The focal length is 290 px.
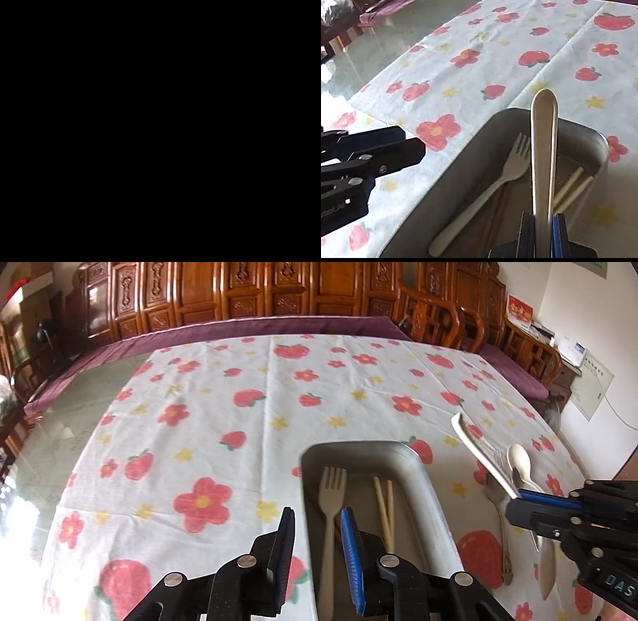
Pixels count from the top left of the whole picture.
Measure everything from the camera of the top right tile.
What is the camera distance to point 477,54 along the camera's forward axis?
20.03 inches

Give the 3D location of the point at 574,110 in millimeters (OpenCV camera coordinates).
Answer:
(115, -24, 342)

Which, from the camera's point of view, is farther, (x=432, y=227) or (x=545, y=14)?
(x=545, y=14)

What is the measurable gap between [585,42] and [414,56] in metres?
0.34

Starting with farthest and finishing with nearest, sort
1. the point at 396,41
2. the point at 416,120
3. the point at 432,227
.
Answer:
1. the point at 396,41
2. the point at 416,120
3. the point at 432,227

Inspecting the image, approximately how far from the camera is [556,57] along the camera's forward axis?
1.434 ft

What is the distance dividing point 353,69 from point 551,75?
49.0 cm

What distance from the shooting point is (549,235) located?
114 mm

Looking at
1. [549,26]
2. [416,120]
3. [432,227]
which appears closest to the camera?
[432,227]

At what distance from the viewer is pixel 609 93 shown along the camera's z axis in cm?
34.7

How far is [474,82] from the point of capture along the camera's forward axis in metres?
0.44

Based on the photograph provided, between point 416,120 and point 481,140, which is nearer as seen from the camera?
point 481,140

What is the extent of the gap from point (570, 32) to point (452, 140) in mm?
299

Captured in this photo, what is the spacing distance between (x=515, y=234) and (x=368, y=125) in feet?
1.02

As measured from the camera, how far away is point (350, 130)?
1.509ft

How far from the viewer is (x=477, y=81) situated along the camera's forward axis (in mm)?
445

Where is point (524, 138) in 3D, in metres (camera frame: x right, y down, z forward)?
(0.046, 0.009, 0.294)

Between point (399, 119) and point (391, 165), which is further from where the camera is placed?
point (399, 119)

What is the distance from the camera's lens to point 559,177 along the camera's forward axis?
274 mm

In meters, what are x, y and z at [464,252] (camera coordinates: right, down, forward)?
(-0.018, 0.112, 0.251)

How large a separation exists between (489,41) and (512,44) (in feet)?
0.19

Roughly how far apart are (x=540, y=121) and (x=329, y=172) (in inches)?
4.50

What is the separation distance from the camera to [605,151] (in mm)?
223
